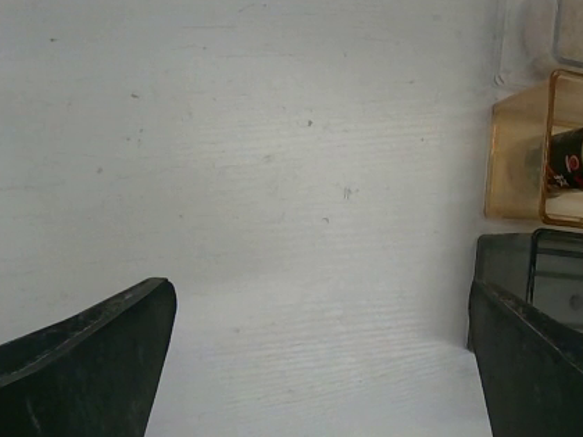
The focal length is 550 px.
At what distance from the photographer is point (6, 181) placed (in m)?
0.284

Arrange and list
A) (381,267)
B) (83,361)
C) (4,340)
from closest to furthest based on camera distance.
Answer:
1. (83,361)
2. (4,340)
3. (381,267)

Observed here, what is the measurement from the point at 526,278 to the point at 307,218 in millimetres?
122

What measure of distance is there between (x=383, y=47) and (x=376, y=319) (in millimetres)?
160

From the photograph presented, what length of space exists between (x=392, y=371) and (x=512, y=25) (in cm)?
22.8

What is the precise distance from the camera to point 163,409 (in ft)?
0.969

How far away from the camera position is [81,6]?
291 mm

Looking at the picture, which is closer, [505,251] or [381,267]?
[505,251]

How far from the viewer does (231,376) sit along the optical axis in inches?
11.88

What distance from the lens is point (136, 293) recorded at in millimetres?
134

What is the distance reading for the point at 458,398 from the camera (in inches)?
12.82

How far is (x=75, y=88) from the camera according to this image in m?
0.290

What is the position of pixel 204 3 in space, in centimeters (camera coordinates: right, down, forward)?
(-4.7, -11.7, 30.2)

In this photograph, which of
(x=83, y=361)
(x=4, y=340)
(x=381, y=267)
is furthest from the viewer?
(x=381, y=267)

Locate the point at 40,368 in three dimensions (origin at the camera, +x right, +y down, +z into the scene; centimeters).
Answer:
(-4.0, 2.4, 8.9)

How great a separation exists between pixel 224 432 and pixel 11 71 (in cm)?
21.8

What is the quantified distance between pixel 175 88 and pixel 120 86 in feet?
0.092

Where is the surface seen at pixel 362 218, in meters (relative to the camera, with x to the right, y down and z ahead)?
(0.042, 0.000, 0.316)

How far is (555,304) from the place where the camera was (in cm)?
33.7

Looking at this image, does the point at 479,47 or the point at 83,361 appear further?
the point at 479,47

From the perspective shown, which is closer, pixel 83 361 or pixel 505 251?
pixel 83 361

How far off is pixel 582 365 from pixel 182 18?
0.901ft

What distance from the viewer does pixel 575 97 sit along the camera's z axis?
11.55 inches
